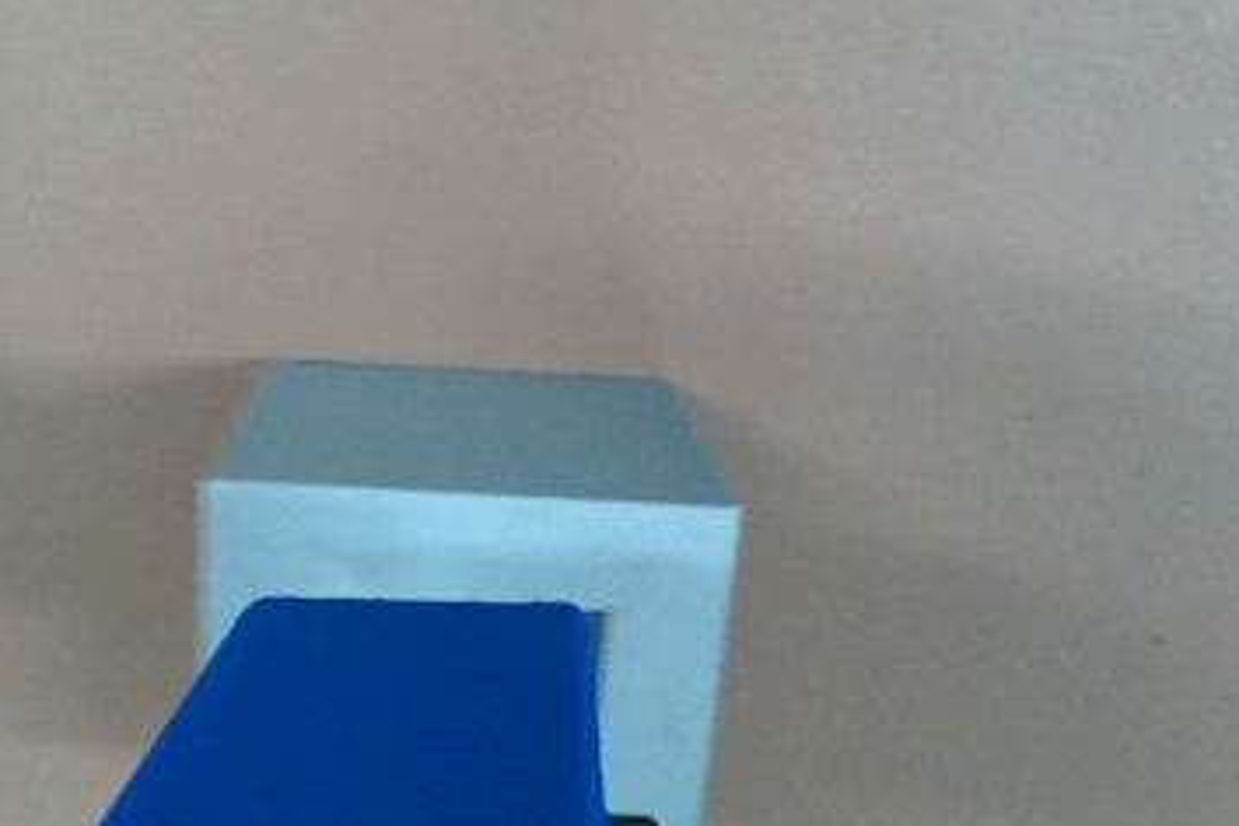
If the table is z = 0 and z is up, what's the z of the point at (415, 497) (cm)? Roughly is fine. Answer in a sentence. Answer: The point at (415, 497) is 8 centimetres above the table.
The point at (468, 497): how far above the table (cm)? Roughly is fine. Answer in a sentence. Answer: Measured up from the table, the point at (468, 497) is at 8 centimetres.
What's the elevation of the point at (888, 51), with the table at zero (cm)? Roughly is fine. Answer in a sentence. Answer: The point at (888, 51) is 0 centimetres above the table.
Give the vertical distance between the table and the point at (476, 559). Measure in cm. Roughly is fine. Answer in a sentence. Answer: The point at (476, 559) is 8 centimetres above the table.
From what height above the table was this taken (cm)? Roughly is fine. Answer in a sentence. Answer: The lens's height over the table is 29 centimetres.
